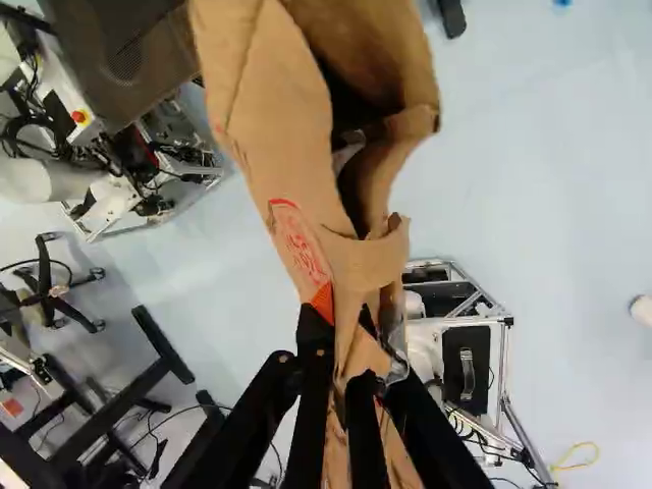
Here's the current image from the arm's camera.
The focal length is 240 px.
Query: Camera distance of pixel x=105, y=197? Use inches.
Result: 28.0 inches
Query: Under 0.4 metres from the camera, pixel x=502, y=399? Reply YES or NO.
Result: NO
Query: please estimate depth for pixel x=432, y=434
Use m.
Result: 0.089 metres
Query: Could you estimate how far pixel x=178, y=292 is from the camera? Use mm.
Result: 1420 millimetres
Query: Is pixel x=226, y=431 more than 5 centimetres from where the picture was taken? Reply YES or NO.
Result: YES
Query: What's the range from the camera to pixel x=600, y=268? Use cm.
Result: 104.2 centimetres
